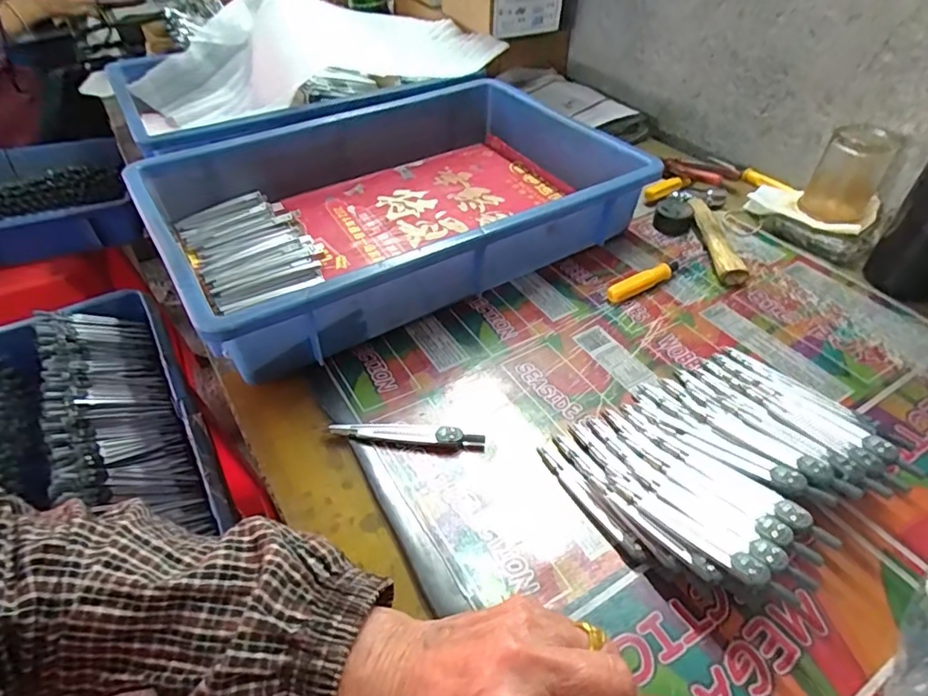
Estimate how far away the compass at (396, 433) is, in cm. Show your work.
Endpoints: (328, 430), (484, 438)
Physical size ≈ 11.0 cm
Size in the image = √((484 − 328)² + (438 − 430)²) = 156 px
Focal length ≈ 540 px
Depth = focal length × physical size ÷ size in the image = 540 × 11.0 ÷ 156 = 38.1 cm
